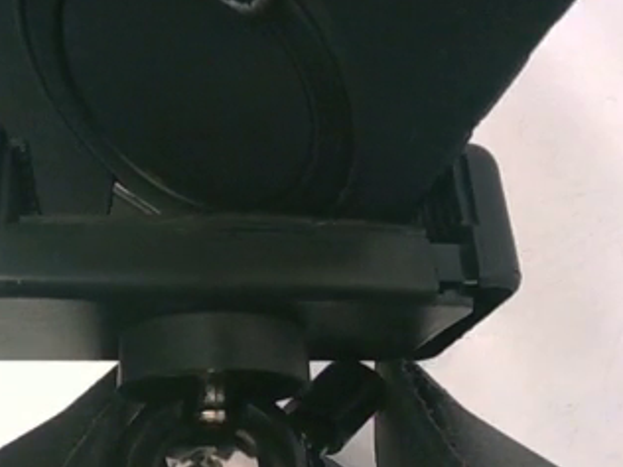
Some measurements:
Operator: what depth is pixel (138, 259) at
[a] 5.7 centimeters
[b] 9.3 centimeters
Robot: b
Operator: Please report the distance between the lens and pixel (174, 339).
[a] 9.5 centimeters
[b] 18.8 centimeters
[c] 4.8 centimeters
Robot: a
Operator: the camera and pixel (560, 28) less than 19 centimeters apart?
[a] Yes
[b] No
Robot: b
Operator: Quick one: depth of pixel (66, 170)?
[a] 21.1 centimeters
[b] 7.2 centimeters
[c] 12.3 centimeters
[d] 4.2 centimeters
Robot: c
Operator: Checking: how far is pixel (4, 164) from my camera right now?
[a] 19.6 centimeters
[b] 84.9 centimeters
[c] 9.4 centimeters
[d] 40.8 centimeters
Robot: c
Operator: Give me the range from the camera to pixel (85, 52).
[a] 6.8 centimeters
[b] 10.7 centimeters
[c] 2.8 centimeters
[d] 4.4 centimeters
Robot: b
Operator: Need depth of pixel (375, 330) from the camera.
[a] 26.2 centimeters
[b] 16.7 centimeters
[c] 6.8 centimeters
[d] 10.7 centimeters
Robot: d
